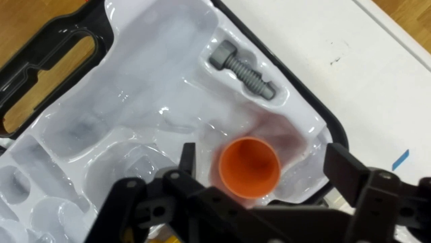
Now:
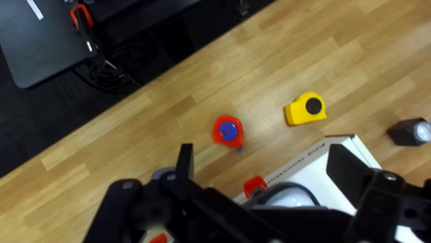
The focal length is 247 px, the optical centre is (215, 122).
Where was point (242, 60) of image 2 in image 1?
out of view
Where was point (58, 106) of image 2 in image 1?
out of view
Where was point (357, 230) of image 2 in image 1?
on the gripper
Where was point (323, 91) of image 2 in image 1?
out of view
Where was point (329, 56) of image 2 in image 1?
out of view
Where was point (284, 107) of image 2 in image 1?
out of view
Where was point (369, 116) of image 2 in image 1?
out of view
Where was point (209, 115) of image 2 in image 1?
out of view
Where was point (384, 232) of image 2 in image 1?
on the gripper
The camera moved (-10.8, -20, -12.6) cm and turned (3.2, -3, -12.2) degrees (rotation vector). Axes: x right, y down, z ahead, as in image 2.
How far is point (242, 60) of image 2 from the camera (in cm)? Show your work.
Match in image 1: out of view, so can't triangulate
Depth by eye: about 48.1 cm
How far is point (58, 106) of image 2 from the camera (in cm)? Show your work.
Match in image 1: out of view, so can't triangulate
Depth by eye: about 129.4 cm
